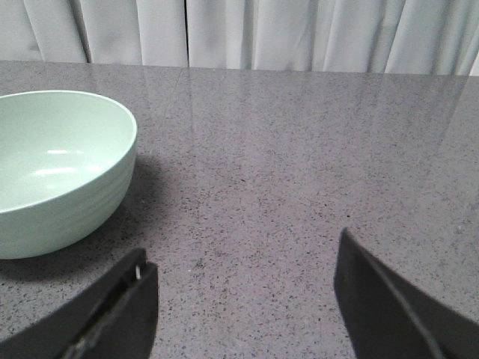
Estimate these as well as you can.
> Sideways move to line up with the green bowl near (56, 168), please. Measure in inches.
left: 8.3 in
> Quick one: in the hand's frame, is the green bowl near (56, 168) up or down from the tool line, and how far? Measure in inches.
down: 2.9 in
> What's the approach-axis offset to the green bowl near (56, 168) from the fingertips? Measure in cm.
around 29.5 cm
